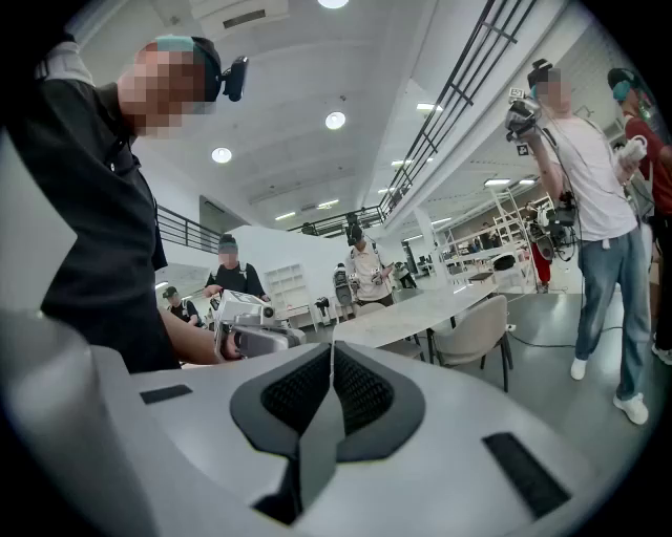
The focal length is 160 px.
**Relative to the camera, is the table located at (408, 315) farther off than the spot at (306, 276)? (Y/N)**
N.

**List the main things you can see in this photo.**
In view are several people wearing headgear, handheld devices, tables, a beige chair, shelves, black railings, ceiling lights and the dark jaws of a gripper.

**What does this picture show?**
It shows a fisheye view from a gripper in a large white indoor space, where several people with blurred faces wear headgear and some hold devices, with a table and chair nearby and a railed upper level above.

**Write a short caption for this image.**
People wearing head-mounted gear work with handheld devices in a bright, white-walled hall, seen from a gripper's camera.

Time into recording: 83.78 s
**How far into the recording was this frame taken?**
It was taken 83.78 s into the recording.

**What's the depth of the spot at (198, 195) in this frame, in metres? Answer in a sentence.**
The distance between the camera and the spot at (198, 195) comes out to 3.75 meters.

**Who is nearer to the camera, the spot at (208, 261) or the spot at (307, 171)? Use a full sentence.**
Weighing the spot at (208, 261) against the spot at (307, 171) for camera distance, the nearer is the spot at (208, 261).

